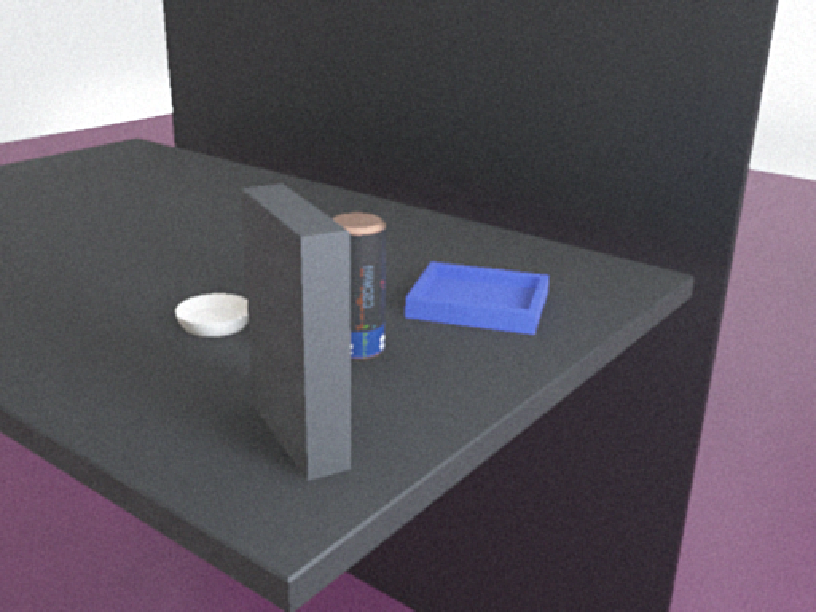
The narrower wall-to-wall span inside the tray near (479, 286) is 96mm.
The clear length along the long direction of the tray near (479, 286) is 121mm.
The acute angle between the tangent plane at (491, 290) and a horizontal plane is 2°.
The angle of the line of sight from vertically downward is 66°.
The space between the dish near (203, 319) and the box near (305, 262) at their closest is 140mm.
